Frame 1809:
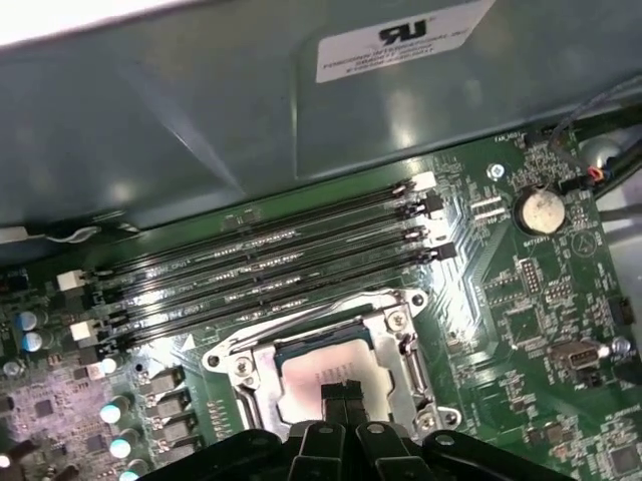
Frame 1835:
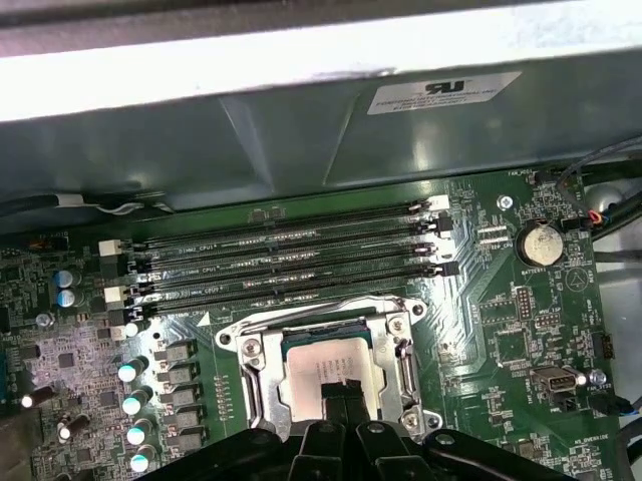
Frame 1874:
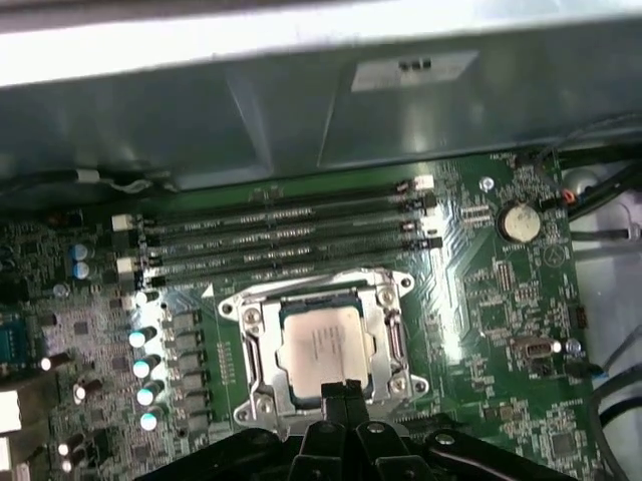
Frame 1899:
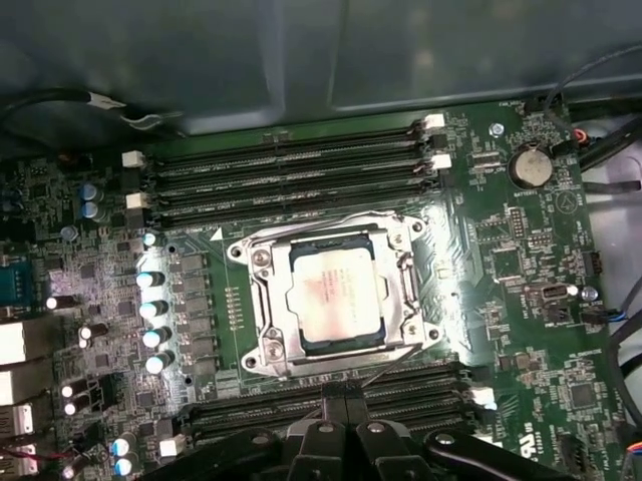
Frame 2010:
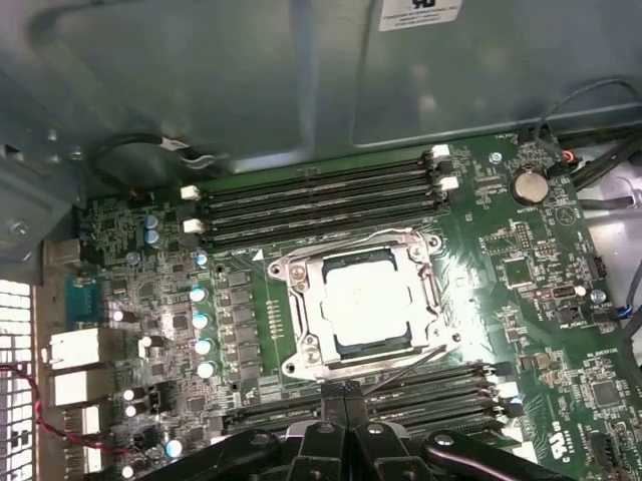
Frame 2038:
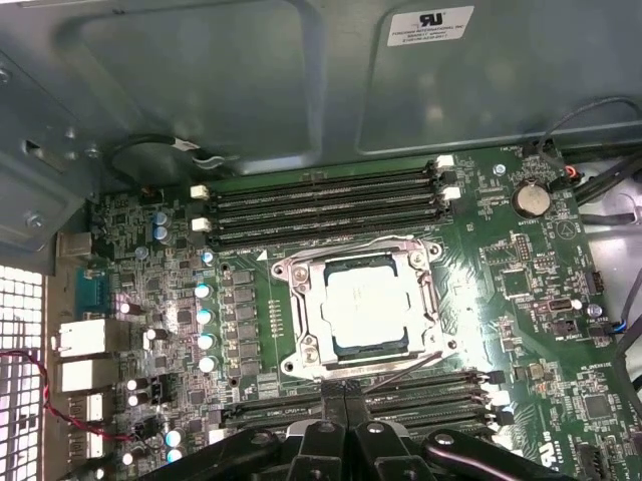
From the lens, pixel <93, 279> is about 9.1 inches away.
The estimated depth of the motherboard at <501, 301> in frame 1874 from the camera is 8.5 inches.
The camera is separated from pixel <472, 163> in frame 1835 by 7.0 inches.
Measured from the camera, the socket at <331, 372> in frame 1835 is 7.3 inches away.
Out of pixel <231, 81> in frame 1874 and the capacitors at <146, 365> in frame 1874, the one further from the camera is the capacitors at <146, 365> in frame 1874.
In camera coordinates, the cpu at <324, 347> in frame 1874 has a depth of 7.9 inches.
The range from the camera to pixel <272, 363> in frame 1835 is 7.3 inches.
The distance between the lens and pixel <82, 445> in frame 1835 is 7.3 inches.
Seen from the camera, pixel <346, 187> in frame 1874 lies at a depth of 8.2 inches.
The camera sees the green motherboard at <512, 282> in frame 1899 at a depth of 8.2 inches.
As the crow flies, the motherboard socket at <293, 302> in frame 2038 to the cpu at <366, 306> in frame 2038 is 1.7 inches.
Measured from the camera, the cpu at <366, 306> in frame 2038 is 8.9 inches away.
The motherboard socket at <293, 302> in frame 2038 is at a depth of 9.1 inches.
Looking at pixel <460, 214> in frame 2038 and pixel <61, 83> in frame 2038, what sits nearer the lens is pixel <61, 83> in frame 2038.
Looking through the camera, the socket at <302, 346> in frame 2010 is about 8.6 inches away.
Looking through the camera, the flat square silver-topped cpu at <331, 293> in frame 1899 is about 7.7 inches away.
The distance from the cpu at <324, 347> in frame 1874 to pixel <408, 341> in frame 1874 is 1.8 inches.
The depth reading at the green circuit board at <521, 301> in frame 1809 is 7.2 inches.
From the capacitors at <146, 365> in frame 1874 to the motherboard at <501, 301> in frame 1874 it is 7.3 inches.
